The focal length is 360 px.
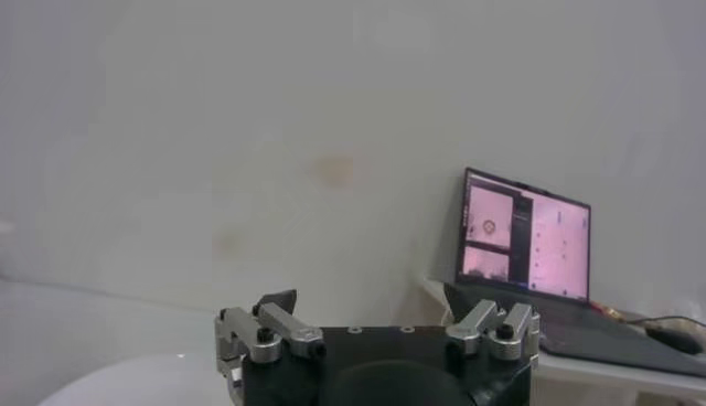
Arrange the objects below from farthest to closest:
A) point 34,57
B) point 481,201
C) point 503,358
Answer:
point 481,201 → point 34,57 → point 503,358

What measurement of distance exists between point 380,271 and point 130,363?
48.5 centimetres

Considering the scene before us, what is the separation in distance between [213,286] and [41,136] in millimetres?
387

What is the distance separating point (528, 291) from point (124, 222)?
0.822 m

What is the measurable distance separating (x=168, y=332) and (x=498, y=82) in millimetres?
833

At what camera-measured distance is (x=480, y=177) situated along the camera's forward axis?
0.807m

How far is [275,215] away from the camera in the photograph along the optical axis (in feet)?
2.381

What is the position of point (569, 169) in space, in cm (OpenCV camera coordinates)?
(53.5, -10.1, 90.2)

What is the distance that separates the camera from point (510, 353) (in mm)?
151

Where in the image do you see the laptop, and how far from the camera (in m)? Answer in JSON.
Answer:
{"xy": [525, 242], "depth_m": 0.813}

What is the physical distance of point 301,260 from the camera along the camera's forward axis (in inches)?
29.48

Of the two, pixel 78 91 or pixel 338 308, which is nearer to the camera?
pixel 78 91

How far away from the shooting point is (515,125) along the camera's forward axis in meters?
0.849

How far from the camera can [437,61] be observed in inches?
30.78

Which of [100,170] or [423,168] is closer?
[100,170]

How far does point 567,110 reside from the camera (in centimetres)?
88.3

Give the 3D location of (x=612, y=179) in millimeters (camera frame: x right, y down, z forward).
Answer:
(670, -80, 939)

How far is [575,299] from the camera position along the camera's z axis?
2.707 ft
